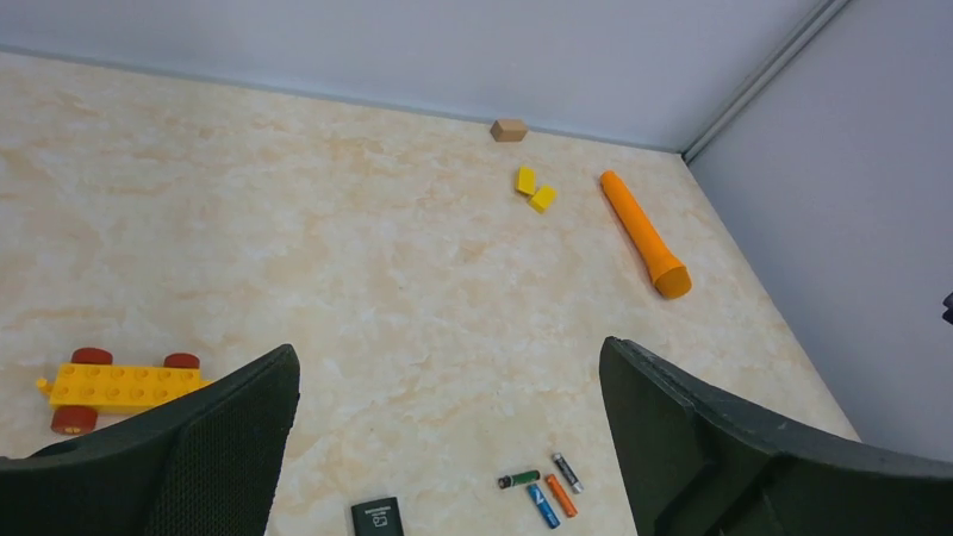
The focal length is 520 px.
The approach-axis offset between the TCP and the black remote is 3.1 centimetres.
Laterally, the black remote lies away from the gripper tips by 6.2 centimetres left.
